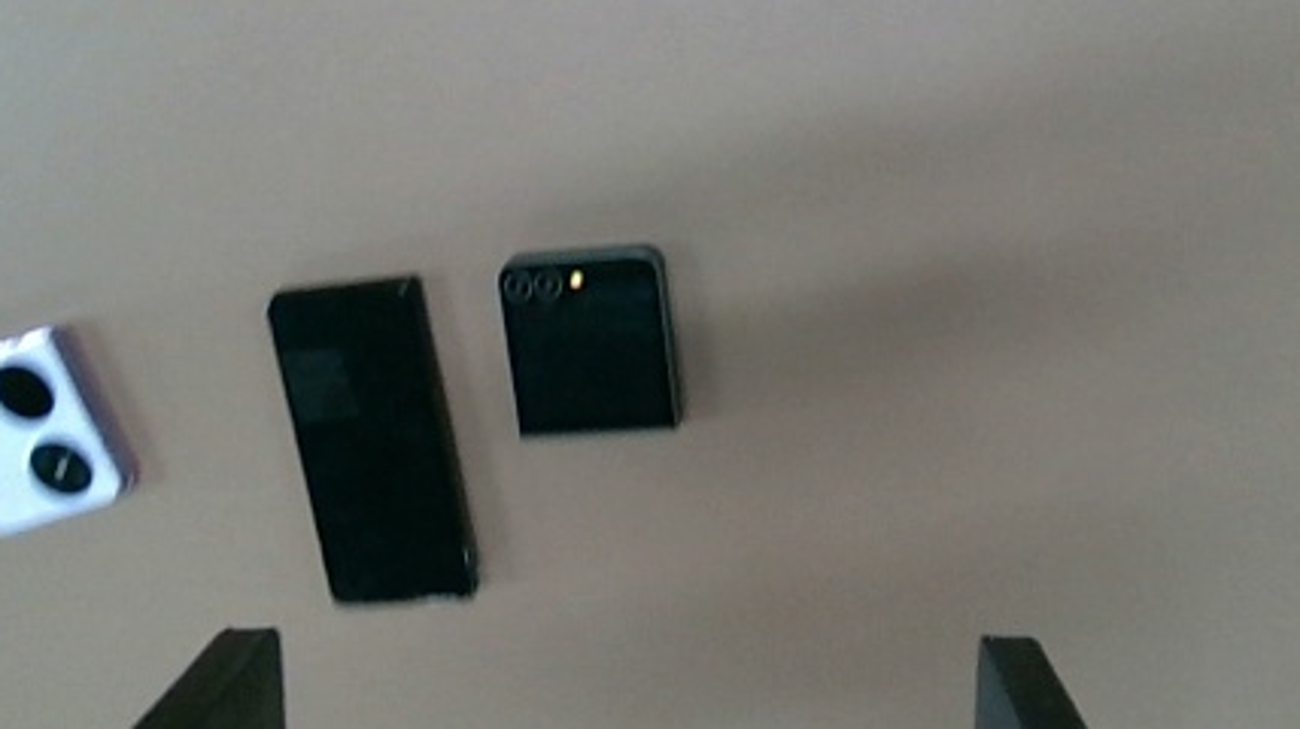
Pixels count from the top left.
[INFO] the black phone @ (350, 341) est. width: 2.8 in
